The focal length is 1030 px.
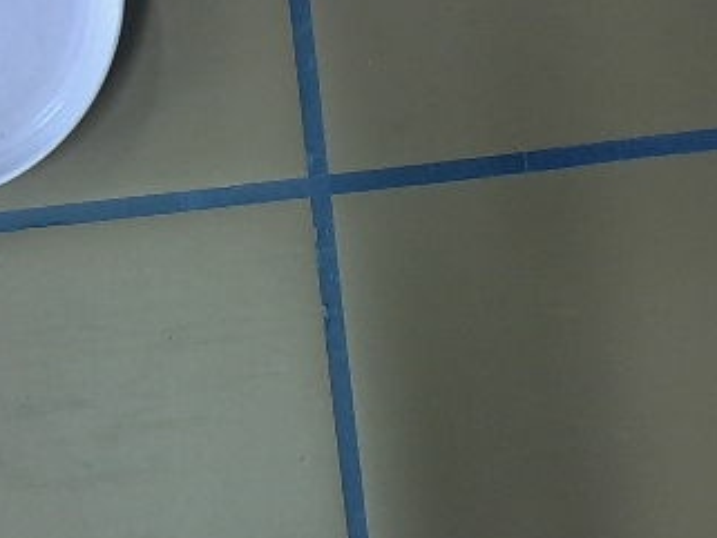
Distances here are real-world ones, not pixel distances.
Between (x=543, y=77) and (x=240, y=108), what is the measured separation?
143mm

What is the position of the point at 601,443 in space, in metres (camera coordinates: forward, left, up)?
(0.497, -0.116, -0.083)

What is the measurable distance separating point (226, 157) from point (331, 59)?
6.8 centimetres

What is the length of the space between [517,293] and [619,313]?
4.9cm

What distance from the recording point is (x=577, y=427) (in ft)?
1.628

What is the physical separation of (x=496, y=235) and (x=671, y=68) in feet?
0.368

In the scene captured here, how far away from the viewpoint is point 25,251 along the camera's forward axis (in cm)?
49.0

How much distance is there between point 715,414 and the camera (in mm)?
495

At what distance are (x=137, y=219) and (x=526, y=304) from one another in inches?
7.42

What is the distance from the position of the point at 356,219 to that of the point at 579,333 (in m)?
0.119

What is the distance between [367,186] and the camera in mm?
486

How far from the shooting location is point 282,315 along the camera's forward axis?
49.2 centimetres

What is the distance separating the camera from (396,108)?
0.482 m

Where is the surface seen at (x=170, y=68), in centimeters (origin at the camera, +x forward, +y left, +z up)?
(48.1, 8.8, 9.5)

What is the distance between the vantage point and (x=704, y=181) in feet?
1.591

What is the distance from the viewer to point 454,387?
49.5 centimetres

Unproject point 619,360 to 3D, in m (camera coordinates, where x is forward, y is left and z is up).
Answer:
(0.493, -0.124, -0.043)

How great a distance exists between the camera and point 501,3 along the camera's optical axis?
0.478m
